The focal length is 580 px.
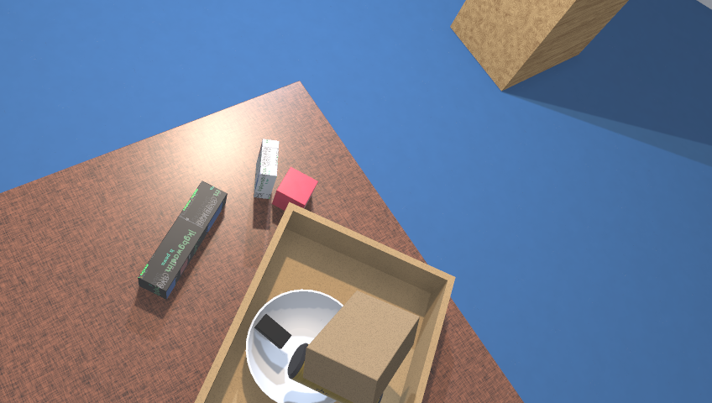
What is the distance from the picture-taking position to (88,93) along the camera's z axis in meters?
2.038

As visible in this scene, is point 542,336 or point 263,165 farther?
point 542,336

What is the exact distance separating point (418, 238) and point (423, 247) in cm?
3.9

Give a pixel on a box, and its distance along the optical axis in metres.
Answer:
(360, 348), 0.779 metres

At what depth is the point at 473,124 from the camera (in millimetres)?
2467

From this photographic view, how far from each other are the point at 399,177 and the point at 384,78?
46.9 centimetres

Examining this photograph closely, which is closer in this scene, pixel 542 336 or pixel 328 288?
pixel 328 288

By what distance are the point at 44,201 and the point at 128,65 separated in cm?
136.7

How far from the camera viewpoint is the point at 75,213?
0.913m

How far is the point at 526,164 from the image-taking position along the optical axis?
2452mm

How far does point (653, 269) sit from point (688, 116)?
954 millimetres

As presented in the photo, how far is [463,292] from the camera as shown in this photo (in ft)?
6.901

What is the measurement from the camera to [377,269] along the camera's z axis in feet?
3.311

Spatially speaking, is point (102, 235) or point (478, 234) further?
point (478, 234)

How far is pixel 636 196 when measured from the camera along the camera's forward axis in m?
2.549

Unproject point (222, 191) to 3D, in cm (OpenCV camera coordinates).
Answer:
(-21.7, -1.6, 95.3)

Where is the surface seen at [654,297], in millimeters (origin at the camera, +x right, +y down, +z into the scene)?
(1193, 384, 2332)

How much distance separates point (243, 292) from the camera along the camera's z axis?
93.1 cm
